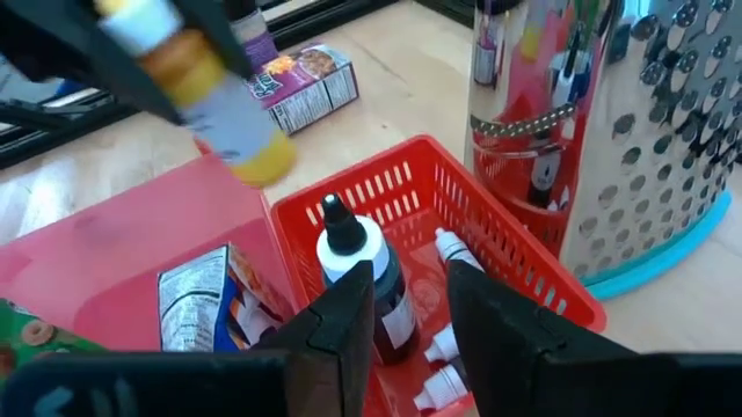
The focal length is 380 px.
A mislabeled point sits on the small dark bottle at pixel (351, 242) although it was supposed to mark the metal grater. Is the mistake an offset to the right or left?
A: right
B: left
Answer: B
Would a gripper moving from the small dark bottle at pixel (351, 242) to the metal grater need to go leftward in the frame?
A: yes
B: no
Answer: B
